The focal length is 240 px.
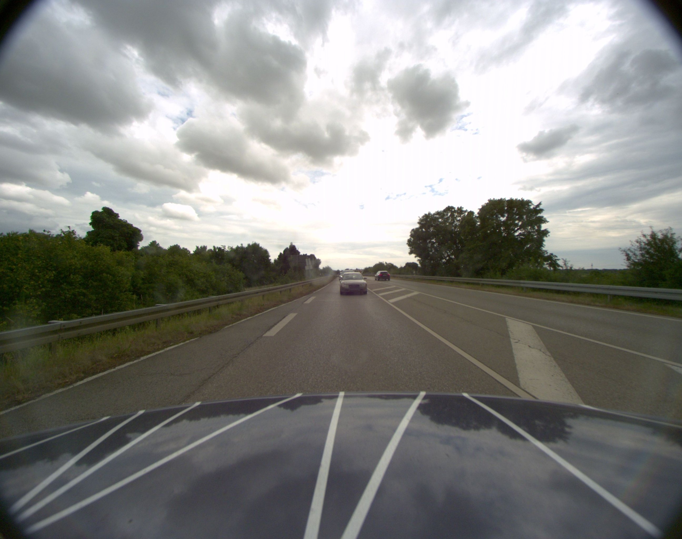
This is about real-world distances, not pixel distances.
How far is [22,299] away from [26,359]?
33.8 ft

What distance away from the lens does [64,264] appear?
1119cm

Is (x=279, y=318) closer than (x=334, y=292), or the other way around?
(x=279, y=318)

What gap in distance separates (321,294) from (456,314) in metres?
10.1

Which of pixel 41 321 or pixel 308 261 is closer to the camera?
pixel 41 321

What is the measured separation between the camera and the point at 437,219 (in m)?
31.7

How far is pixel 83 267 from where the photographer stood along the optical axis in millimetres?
12227

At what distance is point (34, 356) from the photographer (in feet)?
12.1

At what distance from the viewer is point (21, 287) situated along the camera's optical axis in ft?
31.2

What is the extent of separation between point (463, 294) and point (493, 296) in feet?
5.81

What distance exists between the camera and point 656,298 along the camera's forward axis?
7386 mm

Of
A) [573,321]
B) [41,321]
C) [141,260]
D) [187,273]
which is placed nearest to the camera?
[573,321]

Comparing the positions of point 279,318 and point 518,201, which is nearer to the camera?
point 279,318

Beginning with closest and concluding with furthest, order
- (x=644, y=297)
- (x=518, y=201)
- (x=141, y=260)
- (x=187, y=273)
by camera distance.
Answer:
(x=644, y=297) < (x=141, y=260) < (x=187, y=273) < (x=518, y=201)

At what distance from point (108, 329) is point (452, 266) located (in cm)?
3191

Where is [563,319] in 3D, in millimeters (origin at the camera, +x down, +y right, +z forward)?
(1438, 6682, 7229)

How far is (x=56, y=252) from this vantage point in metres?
12.2

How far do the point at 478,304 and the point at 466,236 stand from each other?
55.3 ft

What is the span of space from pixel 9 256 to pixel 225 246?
54077 mm

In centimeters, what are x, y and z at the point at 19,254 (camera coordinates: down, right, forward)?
(-78, -1399, 1037)

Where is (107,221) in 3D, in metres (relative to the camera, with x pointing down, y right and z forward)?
(-3.98, -18.54, 18.93)

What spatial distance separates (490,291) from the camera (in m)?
15.0

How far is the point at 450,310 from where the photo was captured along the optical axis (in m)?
9.32
